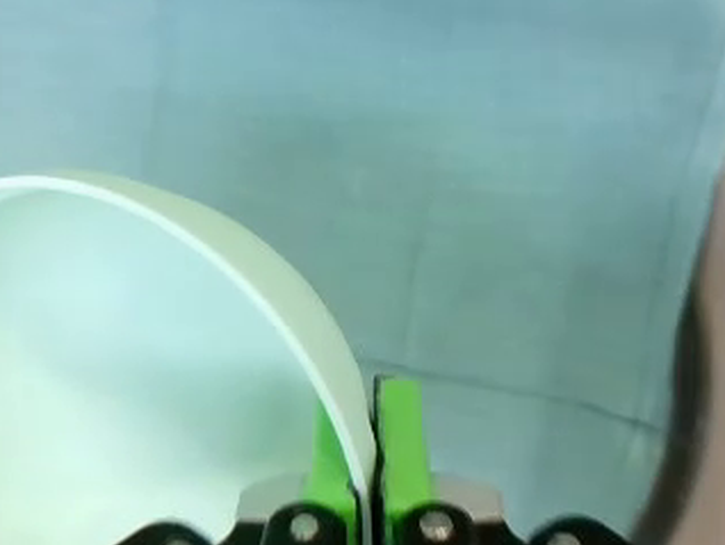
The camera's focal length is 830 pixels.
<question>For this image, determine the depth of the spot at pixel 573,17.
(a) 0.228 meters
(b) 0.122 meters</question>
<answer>a</answer>
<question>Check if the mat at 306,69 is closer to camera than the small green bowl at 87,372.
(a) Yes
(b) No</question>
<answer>b</answer>
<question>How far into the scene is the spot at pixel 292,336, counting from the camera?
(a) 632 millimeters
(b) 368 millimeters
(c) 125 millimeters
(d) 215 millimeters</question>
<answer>c</answer>
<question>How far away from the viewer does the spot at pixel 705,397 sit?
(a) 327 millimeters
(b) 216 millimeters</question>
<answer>b</answer>
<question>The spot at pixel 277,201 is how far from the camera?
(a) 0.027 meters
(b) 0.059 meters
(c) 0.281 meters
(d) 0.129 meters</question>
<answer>c</answer>
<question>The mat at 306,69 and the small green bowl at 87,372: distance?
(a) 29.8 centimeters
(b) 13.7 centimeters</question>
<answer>b</answer>
